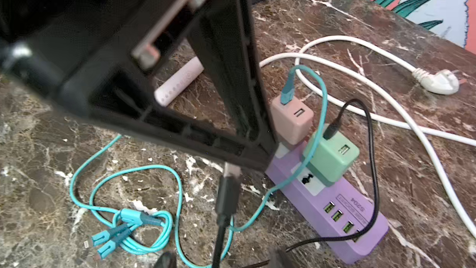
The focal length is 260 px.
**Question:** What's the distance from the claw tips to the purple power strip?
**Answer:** 7.3 inches

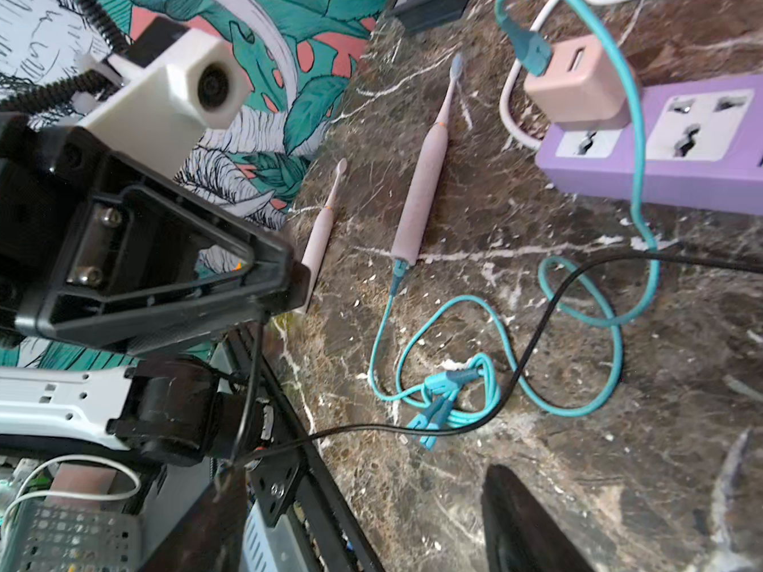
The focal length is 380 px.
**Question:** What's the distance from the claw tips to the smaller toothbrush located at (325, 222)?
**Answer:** 16.1 inches

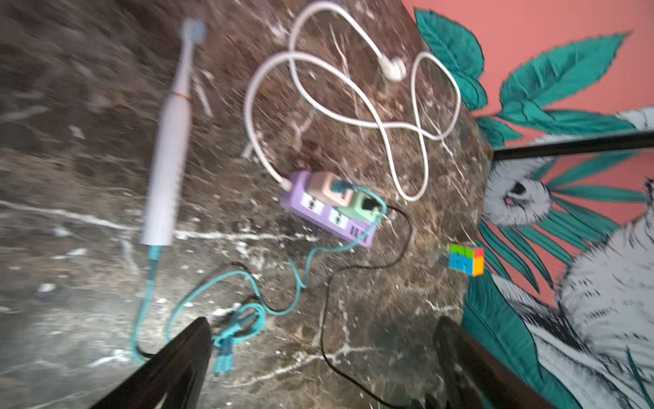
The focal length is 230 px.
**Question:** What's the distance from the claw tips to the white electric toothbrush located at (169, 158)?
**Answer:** 8.0 inches

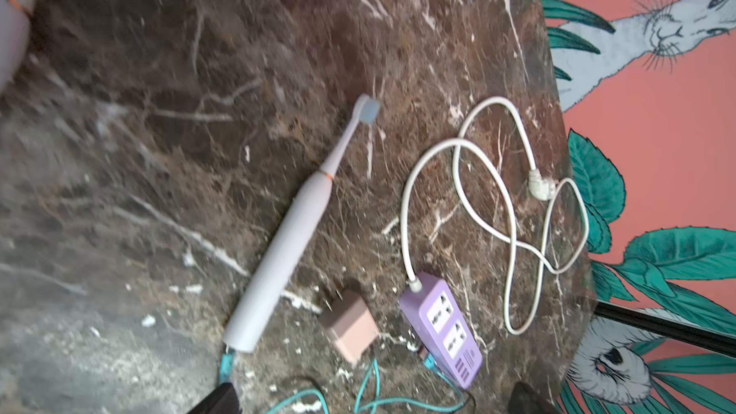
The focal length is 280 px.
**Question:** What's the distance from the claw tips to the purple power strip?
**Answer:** 8.5 inches

